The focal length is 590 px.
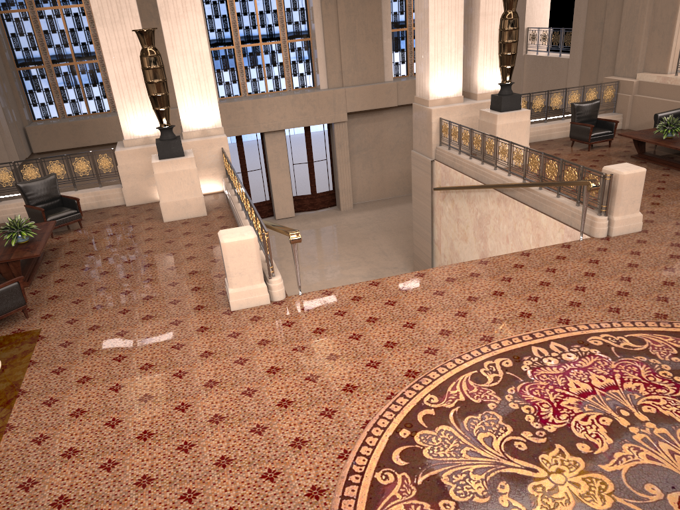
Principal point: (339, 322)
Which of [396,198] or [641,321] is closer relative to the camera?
[641,321]

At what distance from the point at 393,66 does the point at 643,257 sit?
13.5 m

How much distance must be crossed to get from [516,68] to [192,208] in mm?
11855

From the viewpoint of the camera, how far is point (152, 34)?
8.54 meters

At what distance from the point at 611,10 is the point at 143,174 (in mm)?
10701

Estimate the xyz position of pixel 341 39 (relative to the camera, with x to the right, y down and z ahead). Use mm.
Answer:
(48, -8116, 16798)

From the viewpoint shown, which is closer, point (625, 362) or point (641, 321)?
point (625, 362)

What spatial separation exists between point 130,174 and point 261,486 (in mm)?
7916

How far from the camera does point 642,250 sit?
702cm

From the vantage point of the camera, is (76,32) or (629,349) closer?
(629,349)

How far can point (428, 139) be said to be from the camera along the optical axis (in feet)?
38.3

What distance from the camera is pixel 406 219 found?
57.9ft

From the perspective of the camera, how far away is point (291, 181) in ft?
60.7

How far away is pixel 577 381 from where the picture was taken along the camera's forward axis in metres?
4.84

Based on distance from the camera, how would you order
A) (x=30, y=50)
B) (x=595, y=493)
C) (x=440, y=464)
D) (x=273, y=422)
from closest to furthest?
(x=595, y=493) < (x=440, y=464) < (x=273, y=422) < (x=30, y=50)

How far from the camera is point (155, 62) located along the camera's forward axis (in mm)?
8645

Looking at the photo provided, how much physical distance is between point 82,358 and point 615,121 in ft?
34.1

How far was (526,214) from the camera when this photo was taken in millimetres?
8859

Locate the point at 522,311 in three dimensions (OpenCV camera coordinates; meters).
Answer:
(1.86, -0.11, 5.95)

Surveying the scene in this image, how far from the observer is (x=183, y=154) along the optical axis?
30.4 ft

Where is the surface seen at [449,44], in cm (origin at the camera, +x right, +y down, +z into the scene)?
(208, -527, 1109)

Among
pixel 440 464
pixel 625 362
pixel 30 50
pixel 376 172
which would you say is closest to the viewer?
pixel 440 464

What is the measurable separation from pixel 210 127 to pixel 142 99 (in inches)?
47.5
